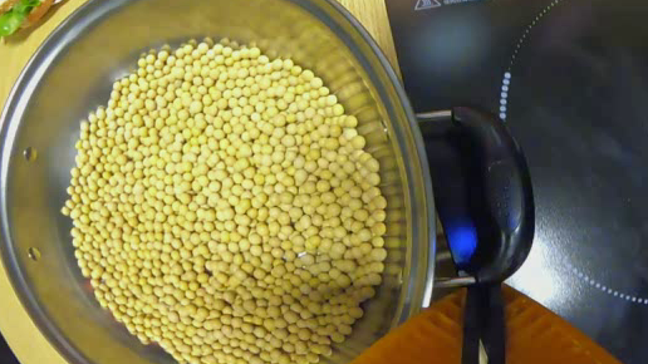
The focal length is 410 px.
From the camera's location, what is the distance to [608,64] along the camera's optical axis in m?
0.139

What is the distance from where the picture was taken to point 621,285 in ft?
0.423

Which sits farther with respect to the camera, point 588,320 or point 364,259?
point 364,259

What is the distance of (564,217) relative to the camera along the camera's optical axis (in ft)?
0.457

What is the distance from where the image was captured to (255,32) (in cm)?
20.1

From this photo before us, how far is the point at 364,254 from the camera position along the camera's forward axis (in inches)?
7.21

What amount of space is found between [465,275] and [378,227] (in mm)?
51

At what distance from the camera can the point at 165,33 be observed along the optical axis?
216mm

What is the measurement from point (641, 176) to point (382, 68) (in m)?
0.122

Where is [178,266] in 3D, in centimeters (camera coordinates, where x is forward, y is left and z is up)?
(20.7, 8.2, -5.4)

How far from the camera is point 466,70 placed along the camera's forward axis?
157mm

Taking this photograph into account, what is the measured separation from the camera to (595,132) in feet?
0.454

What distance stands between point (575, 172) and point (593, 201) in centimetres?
1.6

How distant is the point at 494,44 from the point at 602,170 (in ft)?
0.263

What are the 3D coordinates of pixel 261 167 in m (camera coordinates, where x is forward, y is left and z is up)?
(0.205, 0.032, 0.007)

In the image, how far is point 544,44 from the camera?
0.149 meters

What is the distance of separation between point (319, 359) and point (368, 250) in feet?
0.224

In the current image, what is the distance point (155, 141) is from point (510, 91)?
0.635 feet

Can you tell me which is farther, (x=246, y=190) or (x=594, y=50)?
(x=246, y=190)

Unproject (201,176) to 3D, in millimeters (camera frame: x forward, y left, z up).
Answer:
(212, 67, 1)
